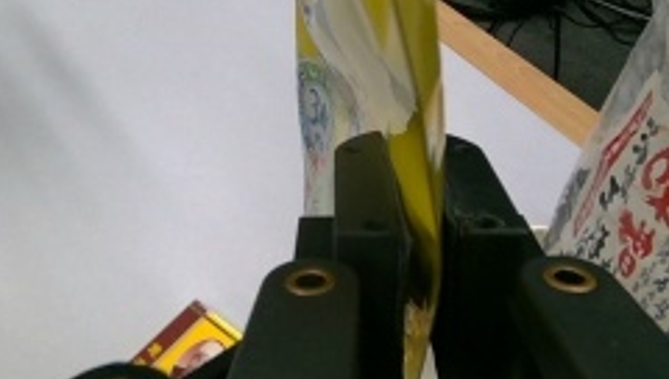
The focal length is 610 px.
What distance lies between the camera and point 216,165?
1.458 ft

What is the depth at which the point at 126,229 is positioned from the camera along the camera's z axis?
0.40 metres

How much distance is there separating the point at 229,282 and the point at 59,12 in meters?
0.33

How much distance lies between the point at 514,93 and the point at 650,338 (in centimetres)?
50.3

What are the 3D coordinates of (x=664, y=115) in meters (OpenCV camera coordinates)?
(0.123, -0.028, 0.220)

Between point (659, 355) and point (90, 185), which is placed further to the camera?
point (90, 185)

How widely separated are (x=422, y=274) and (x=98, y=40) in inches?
20.02

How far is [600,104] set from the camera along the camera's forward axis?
5.264ft

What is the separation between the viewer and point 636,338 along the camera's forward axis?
62 millimetres

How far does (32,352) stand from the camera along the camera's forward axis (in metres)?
0.35

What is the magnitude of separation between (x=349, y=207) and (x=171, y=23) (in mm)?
513

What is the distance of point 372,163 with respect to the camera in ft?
0.31

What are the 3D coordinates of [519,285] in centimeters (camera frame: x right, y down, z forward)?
(2.2, 1.1, 7.3)

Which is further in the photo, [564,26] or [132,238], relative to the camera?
[564,26]

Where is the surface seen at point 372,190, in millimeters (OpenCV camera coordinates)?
(5, 0, 88)

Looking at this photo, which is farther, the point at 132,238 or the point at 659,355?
the point at 132,238

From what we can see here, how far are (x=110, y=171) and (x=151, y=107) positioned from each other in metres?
0.07

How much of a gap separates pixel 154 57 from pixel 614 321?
504 millimetres

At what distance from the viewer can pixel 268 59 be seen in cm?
52.8

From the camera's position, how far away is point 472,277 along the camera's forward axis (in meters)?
0.08

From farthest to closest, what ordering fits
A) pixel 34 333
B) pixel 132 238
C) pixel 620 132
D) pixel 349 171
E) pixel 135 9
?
pixel 135 9 → pixel 132 238 → pixel 34 333 → pixel 620 132 → pixel 349 171

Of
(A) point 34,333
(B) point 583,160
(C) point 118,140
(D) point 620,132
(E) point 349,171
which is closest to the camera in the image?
(E) point 349,171

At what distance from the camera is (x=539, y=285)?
0.233ft
